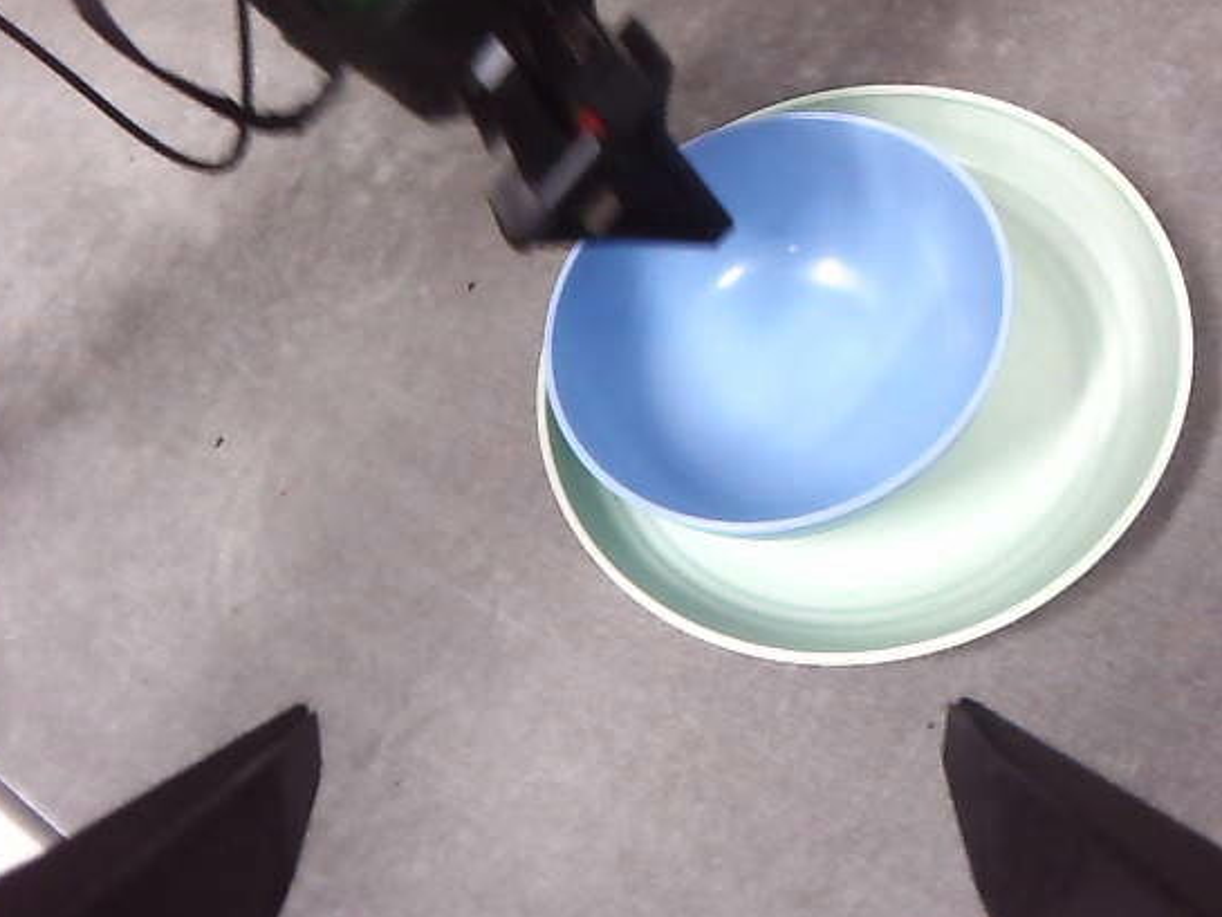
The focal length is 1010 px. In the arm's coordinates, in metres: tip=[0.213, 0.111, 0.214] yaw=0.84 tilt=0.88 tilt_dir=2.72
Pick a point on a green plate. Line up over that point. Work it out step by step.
Green plate: pixel (1054, 467)
Going straight down, the gripper lands at: (865, 877)
Offset right in the picture ≈ 0.069 m
Offset up in the picture ≈ 0.113 m
Picture right, in the arm's axes = (cos(yaw), sin(yaw)) = (cos(0.84), sin(0.84)) = (0.667, 0.745)
Picture up, in the arm's axes = (-sin(yaw), cos(yaw)) = (-0.745, 0.667)
Move = offset right × picture right + offset up × picture up = 0.069 × (0.667, 0.745) + 0.113 × (-0.745, 0.667) = (-0.038, 0.127) m
Target = tip + move = (0.213, 0.111) + (-0.038, 0.127) = (0.175, 0.238) m
Distance to move = √((-0.038)² + 0.127²) = 0.133 m
Lined up before the move (within 0.02 m)? 0.133 ≥ 0.02, so no
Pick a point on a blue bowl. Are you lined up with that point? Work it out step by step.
Blue bowl: pixel (756, 382)
Going straight down, the gripper lands at: (865, 877)
Offset right in the picture ≈ -0.020 m
Offset up in the picture ≈ 0.160 m
Picture right, in the arm's axes = (cos(yaw), sin(yaw)) = (cos(0.84), sin(0.84)) = (0.667, 0.745)
Picture up, in the arm's axes = (-sin(yaw), cos(yaw)) = (-0.745, 0.667)
Move = offset right × picture right + offset up × picture up = -0.020 × (0.667, 0.745) + 0.160 × (-0.745, 0.667) = (-0.133, 0.092) m
Target = tip + move = (0.213, 0.111) + (-0.133, 0.092) = (0.080, 0.203) m
Distance to move = √((-0.133)² + 0.092²) = 0.162 m
Lined up (within 0.02 m)? 0.162 ≥ 0.02, so no
